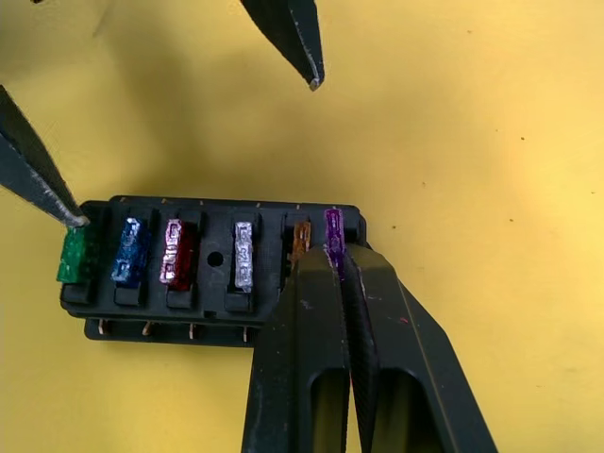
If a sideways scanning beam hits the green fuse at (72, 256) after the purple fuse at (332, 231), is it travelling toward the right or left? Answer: left
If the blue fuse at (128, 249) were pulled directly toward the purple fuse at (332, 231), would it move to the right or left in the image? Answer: right
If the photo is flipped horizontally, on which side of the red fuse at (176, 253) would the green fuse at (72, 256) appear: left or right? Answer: right
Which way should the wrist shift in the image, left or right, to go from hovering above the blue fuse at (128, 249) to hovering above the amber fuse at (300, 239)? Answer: right
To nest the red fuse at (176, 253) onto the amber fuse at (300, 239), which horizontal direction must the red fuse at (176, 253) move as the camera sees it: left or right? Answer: right
